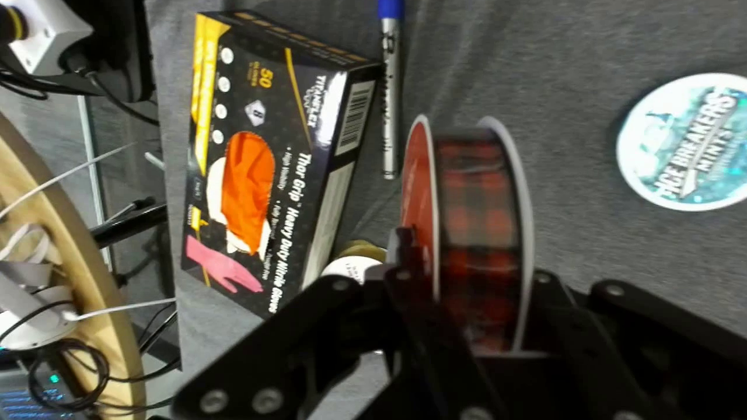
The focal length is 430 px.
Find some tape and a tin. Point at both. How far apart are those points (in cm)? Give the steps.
Tape: pixel (482, 216), depth ~ 12.2 cm
Tin: pixel (685, 143), depth ~ 24.6 cm
Difference across the image ~ 15.4 cm
Depth difference = 24.6 - 12.2 = 12.4 cm
Distance = sqrt(difference across the image**2 + depth difference**2) = sqrt(15.4**2 + 12.4**2) = 19.8 cm
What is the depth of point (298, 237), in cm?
34.4
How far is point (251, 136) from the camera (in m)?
0.327
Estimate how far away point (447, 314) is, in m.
0.101
